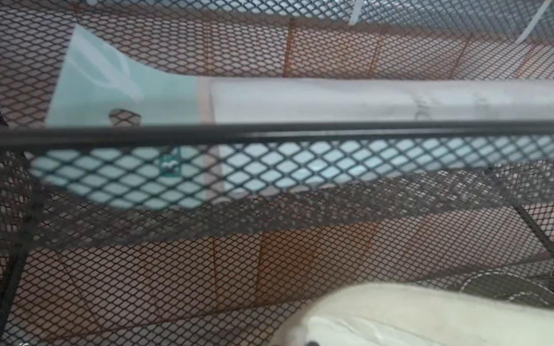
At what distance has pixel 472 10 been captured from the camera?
165 millimetres

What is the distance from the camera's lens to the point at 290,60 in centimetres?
21.4

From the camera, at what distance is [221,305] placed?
41.0 centimetres

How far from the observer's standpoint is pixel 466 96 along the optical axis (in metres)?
0.10

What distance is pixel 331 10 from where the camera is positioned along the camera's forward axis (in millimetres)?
152

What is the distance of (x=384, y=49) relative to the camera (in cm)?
22.2
